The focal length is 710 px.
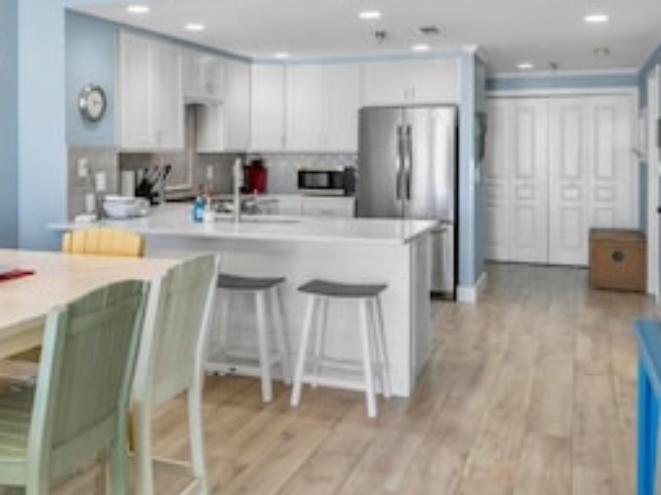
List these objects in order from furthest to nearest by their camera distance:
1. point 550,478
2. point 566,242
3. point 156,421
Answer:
point 566,242 → point 156,421 → point 550,478

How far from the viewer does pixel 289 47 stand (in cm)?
645

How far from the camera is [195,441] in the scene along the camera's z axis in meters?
2.64

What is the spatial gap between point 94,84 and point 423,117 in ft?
9.90

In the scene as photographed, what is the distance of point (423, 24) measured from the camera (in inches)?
198

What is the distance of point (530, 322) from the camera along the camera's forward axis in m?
5.75

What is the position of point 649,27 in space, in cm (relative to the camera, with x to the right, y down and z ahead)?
(237, -166, 517)

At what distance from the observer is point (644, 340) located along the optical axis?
2369mm

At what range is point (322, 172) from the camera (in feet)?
24.3

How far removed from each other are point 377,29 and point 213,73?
1.81m

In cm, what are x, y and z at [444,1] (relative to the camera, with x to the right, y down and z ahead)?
(70, -152, 418)

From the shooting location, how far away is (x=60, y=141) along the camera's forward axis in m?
4.50

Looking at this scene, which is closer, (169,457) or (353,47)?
(169,457)

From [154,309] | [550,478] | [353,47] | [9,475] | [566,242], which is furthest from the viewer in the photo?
[566,242]

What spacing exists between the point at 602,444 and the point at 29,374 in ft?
10.1

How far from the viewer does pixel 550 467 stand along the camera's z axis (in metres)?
3.21

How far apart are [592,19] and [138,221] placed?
133 inches

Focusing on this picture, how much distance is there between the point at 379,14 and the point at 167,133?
2084 millimetres

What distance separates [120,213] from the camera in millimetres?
4610

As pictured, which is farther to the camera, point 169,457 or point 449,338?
point 449,338

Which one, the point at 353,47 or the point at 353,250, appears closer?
the point at 353,250

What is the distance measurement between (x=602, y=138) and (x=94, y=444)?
24.2ft

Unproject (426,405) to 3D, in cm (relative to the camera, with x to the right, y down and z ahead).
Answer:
(50, 80, 394)
